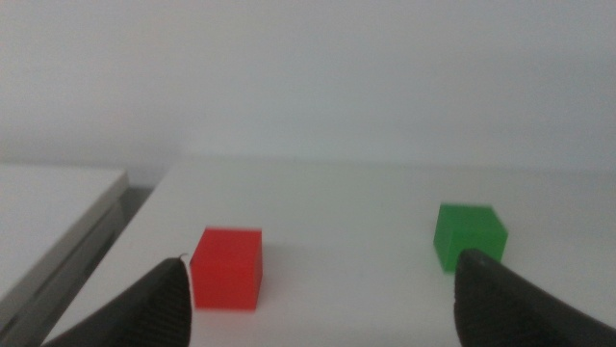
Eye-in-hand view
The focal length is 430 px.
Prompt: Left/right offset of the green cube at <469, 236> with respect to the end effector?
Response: 14.4 cm right.

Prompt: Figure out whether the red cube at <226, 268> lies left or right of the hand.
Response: Left.

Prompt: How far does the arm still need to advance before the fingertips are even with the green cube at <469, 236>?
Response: 25.0 cm.

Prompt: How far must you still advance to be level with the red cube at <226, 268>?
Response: 19.0 cm.

